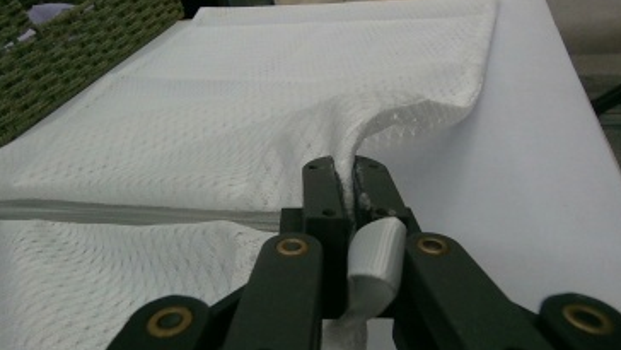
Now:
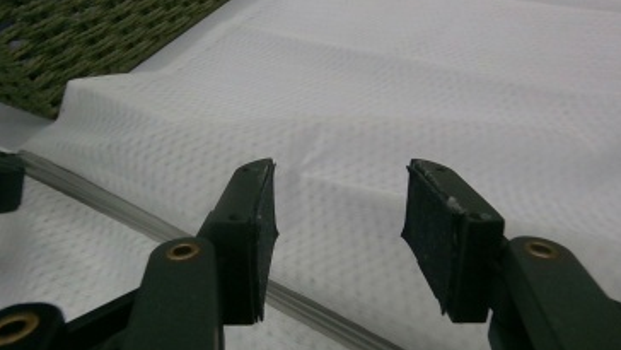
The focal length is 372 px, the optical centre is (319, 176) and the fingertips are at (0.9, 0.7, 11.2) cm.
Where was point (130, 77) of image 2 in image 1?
[28, 134]
